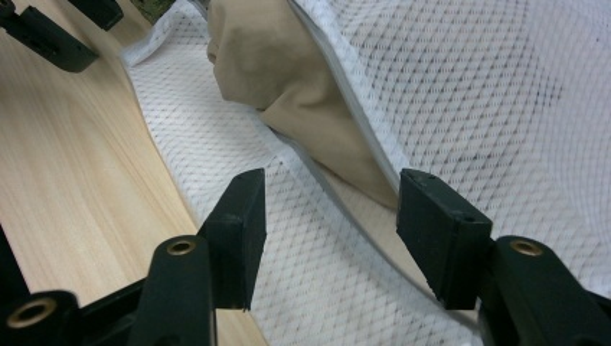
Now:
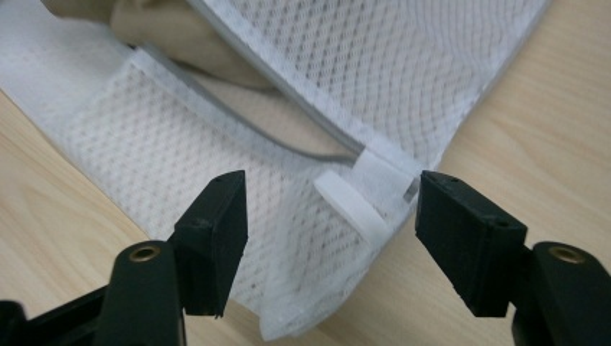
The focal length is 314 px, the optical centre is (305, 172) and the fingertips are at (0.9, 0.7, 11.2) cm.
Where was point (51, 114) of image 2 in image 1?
[193, 182]
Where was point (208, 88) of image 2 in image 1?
[338, 193]
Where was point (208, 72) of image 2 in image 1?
[342, 178]
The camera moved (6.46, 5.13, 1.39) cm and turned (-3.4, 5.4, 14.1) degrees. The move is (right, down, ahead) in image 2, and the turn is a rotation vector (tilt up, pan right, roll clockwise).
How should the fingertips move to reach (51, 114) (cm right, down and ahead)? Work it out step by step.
Same point in image 1: (193, 182)
Lens distortion: small
Without the rotation = (193, 182) rotated by (3.4, -5.4, -14.1) degrees = (163, 195)
Disparity in x = 163 - 51 = 112 px
Pixels from centre = 163 - 305 = -142 px
Depth = (focal length * move right - pixels from centre * move ahead) / disparity = (314 * 6.46 - (-142) * 1.39) / 112 = (2028.44 - (-197.38)) / 112 = 2225.82 / 112 = 19.9 cm
Right of the camera ≈ -16.3 cm
Down from the camera ≈ -3.7 cm
From the fingertips = (right, down, depth) - fingertips = (-16.3, -3.7, 19.9) - (0.9, 0.7, 11.2) = (-17.2, -4.4, 8.7) cm
Between the fingers? no
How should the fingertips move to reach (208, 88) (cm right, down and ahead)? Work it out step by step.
Same point in image 1: (338, 193)
Lens distortion: small
Without the rotation = (338, 193) rotated by (3.4, -5.4, -14.1) degrees = (310, 169)
Disparity in x = 310 - 208 = 102 px
Pixels from centre = 310 - 305 = 5 px
Depth = (focal length * move right - pixels from centre * move ahead) / disparity = (314 * 6.46 - 5 * 1.39) / 102 = (2028.44 - 6.95) / 102 = 2021.49 / 102 = 19.8 cm
Right of the camera = (x - centre x) * depth / focal length = (208 - 305) * 19.8 / 314 = -6.1 cm
Down from the camera = (y - centre y) * depth / focal length = (88 - 172) * 19.8 / 314 = -5.3 cm
From the fingertips = (right, down, depth) - fingertips = (-6.1, -5.3, 19.8) - (0.9, 0.7, 11.2) = (-7.0, -6.0, 8.6) cm
Between the fingers? no
